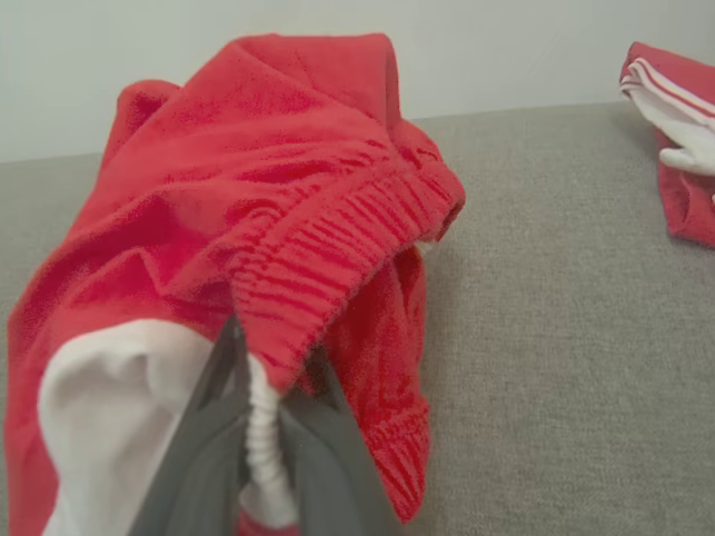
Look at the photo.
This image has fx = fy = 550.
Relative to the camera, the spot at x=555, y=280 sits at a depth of 23 centimetres.
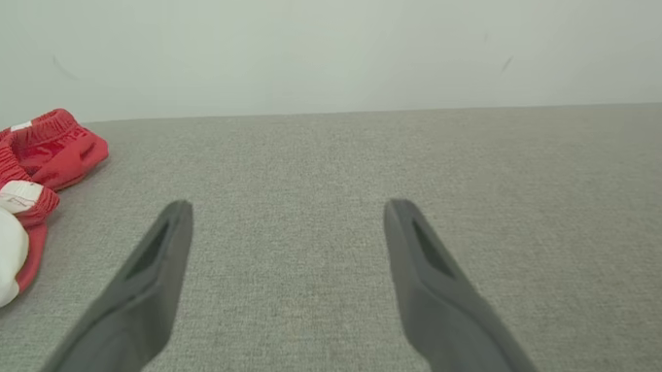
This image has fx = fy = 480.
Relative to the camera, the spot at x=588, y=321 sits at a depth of 23 centimetres.
